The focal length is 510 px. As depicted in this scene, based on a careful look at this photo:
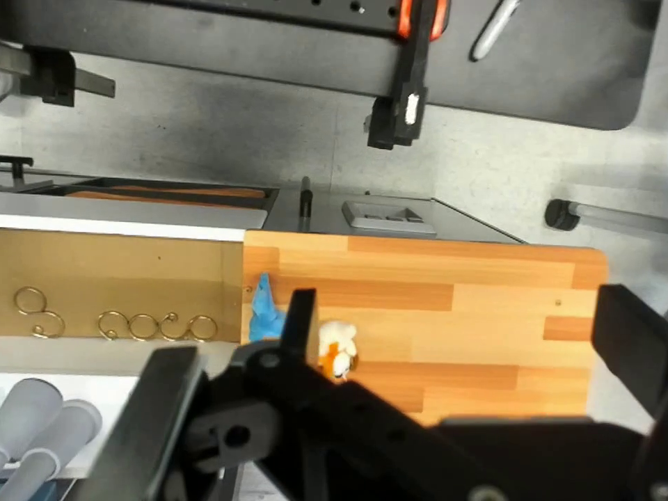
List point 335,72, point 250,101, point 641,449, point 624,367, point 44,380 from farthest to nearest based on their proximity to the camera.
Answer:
point 250,101
point 44,380
point 335,72
point 624,367
point 641,449

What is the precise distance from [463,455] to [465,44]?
1.114ft

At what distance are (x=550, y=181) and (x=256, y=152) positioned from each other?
2.008 feet

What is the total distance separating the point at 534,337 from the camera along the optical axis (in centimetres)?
57.2

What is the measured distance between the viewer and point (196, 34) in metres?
0.353

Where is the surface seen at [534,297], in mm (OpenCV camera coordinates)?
(227, 53, 561)

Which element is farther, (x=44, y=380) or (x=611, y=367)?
(x=44, y=380)

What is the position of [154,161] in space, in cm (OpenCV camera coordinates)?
(-35.0, -17.6, 103.8)

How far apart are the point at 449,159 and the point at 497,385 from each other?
1.874 feet

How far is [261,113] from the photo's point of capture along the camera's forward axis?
1.017 m

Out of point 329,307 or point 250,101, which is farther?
point 250,101

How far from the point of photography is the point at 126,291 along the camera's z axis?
643mm

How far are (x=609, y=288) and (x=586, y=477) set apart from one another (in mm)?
83

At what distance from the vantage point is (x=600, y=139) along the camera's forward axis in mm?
1030

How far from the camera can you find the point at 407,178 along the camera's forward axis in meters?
1.045

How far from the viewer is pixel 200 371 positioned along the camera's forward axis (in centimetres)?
11.2

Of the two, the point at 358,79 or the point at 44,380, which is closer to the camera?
the point at 358,79

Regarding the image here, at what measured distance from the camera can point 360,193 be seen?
1.052 m

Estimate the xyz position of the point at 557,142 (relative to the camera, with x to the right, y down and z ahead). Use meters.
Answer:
(0.464, -0.226, 1.030)

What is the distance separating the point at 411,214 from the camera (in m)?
0.730

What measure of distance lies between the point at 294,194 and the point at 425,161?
0.283m

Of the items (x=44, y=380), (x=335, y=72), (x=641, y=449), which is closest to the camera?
(x=641, y=449)

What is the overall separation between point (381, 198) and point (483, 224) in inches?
11.19
